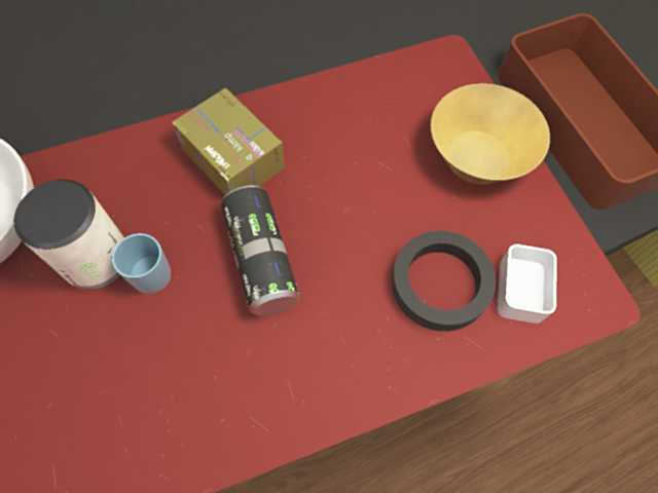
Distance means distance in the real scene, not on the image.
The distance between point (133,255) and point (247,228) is 0.129 metres.
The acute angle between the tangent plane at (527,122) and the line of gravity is 27°.
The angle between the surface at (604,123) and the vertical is 90°.
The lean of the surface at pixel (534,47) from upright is 0°.
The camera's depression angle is 65°.
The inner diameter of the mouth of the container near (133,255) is 0.045 metres.
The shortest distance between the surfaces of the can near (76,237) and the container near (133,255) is 0.004 metres.
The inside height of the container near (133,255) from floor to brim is 0.047 metres.
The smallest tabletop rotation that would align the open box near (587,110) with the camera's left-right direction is 67°.
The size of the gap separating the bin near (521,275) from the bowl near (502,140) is 0.070 metres.
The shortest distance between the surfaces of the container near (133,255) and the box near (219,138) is 0.098 metres.
